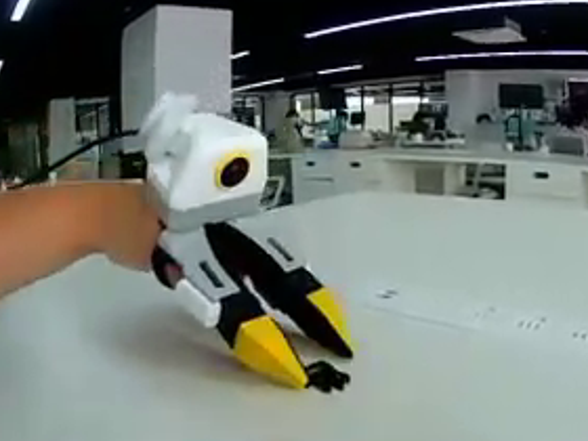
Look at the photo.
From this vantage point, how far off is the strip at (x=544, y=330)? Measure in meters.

Somewhere near 0.270 meters.

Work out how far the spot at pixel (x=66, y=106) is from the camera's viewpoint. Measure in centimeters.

The spot at pixel (x=66, y=106) sits about 543.2 centimeters away.

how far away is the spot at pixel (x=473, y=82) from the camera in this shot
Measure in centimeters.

Close to 438.7 centimeters.

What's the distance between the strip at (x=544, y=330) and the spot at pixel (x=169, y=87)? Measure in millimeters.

They're about 4753 millimeters apart.

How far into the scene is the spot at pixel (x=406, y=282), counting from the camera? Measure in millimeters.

400 millimeters from the camera.

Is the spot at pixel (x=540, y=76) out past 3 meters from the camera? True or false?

true

